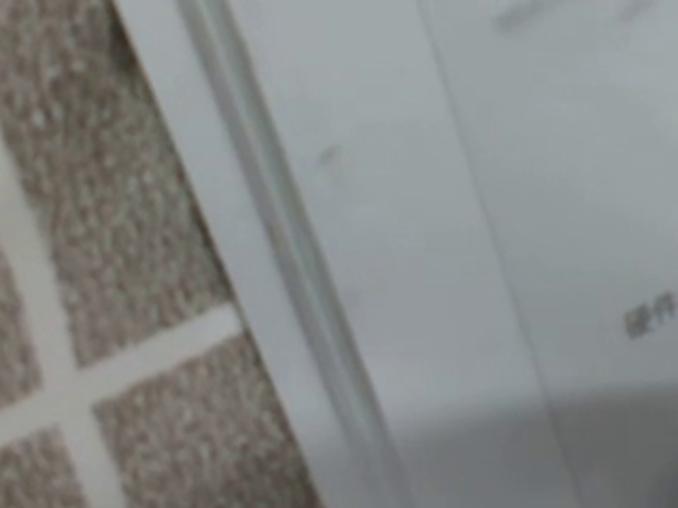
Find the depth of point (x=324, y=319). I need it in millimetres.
102
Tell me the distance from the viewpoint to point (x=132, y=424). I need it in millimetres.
98
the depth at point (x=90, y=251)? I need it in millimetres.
94
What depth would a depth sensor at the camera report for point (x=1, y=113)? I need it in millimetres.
89
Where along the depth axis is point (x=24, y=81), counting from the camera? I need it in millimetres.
89
